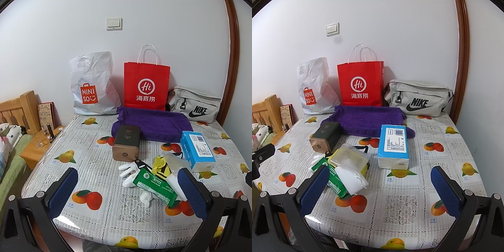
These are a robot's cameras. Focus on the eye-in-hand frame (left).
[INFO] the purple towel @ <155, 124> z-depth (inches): 22
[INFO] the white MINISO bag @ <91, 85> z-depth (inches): 19
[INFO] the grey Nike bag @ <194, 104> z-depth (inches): 22
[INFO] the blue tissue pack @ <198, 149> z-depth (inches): 14
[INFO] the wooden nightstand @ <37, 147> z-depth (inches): 25
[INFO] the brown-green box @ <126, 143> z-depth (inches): 14
